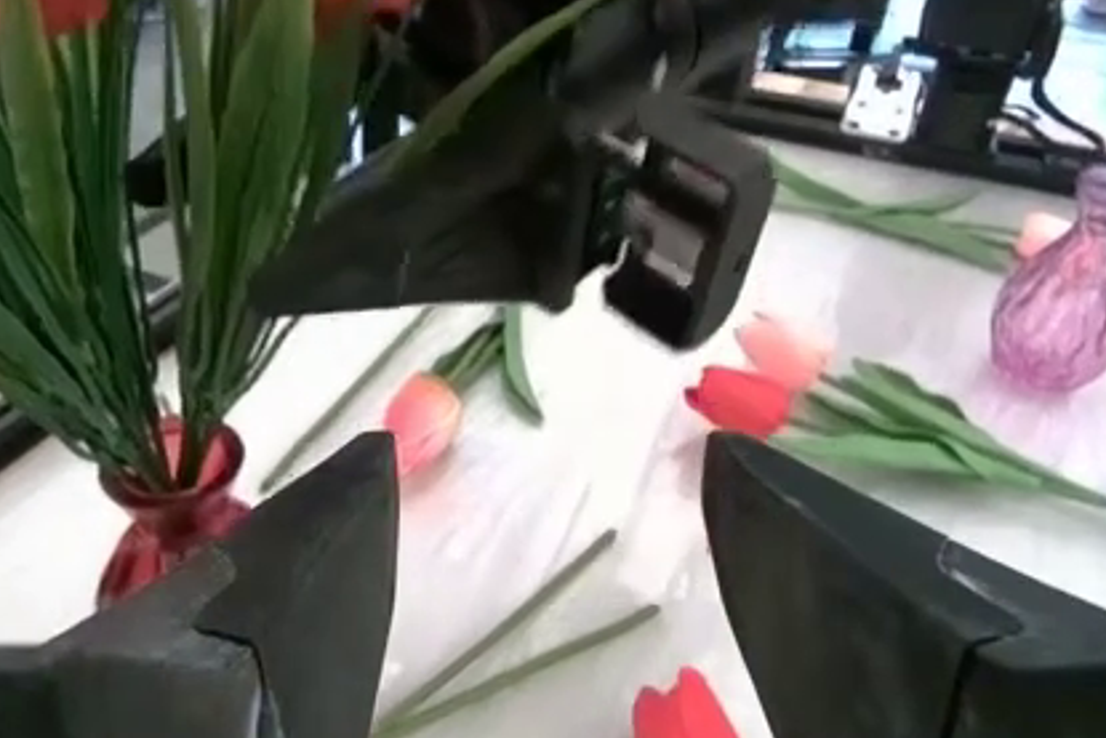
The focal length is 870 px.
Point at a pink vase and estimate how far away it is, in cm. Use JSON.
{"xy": [1064, 299], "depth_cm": 42.1}
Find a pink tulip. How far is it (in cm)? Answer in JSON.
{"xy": [787, 353], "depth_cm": 42.6}
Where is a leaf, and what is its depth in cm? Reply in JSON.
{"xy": [513, 369], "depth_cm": 43.8}
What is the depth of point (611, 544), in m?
0.355
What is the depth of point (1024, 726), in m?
0.053
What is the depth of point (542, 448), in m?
0.402
